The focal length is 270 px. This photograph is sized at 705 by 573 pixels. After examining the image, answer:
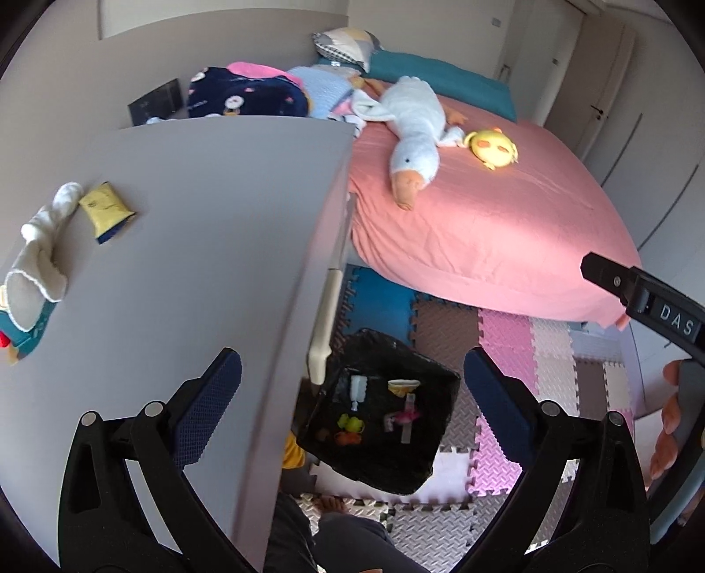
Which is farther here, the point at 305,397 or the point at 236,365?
the point at 305,397

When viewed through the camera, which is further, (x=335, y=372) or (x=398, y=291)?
(x=398, y=291)

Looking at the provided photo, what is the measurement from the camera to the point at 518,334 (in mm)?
1016

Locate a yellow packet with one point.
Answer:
(105, 211)

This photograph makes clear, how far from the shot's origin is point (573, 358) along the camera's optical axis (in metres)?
0.97

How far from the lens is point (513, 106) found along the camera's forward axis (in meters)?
1.41

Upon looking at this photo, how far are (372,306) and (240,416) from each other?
0.93 meters

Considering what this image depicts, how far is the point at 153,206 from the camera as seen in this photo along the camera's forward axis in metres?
0.20

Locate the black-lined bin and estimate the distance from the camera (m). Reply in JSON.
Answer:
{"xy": [379, 414], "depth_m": 0.776}

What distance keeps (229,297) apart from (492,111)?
1.99 m

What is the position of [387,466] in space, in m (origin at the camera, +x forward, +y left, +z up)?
(0.596, -0.088, -0.488)

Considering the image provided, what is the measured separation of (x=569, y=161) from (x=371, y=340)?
1.69 metres

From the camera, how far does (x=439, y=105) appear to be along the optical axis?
90.0 cm

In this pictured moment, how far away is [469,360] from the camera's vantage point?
0.10 m

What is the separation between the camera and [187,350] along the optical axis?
13.8 cm

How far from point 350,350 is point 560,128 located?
3.26 m

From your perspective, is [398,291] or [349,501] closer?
[349,501]

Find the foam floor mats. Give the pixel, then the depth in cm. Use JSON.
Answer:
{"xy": [529, 366], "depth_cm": 93.2}

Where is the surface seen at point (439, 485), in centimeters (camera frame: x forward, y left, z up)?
(67.2, -27.8, -66.9)

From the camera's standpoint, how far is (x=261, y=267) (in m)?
0.18

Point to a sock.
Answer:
(47, 229)

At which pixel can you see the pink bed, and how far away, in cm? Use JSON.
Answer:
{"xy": [484, 220], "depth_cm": 74.0}
